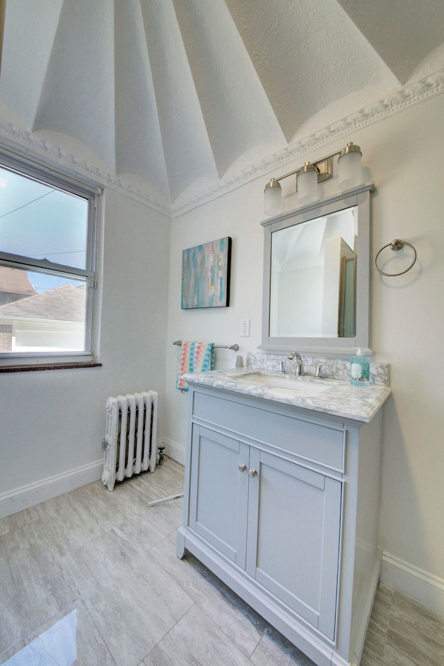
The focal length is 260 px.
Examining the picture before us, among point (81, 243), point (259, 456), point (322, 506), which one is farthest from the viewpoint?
point (81, 243)

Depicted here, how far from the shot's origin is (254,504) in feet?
3.39

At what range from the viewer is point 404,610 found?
111 centimetres

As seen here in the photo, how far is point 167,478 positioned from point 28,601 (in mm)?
996

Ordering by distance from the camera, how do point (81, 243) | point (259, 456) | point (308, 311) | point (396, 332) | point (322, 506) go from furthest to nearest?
1. point (81, 243)
2. point (308, 311)
3. point (396, 332)
4. point (259, 456)
5. point (322, 506)

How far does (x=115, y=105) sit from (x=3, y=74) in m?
0.58

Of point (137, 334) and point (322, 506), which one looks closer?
point (322, 506)

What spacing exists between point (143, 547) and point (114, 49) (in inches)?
105

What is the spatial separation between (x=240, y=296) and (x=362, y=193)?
0.92 m

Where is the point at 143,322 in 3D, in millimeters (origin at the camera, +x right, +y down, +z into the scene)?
(-690, -88, 2236)

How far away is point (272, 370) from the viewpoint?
5.35ft

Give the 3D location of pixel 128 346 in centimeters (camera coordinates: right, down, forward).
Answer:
(-78, 11, 214)

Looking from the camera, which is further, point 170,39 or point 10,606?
point 170,39

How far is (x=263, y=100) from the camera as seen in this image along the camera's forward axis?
1502 millimetres

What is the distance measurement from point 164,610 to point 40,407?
132 cm

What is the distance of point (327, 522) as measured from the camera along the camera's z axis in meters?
0.84

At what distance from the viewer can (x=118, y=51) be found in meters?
1.40

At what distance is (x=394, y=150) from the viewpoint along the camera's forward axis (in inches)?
50.6

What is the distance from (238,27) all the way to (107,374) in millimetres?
2202

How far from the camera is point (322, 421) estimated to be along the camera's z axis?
0.86 meters

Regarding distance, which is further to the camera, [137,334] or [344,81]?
[137,334]

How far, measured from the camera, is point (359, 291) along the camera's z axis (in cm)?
132

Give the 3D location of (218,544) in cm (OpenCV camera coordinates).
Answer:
(-1, 95, 115)
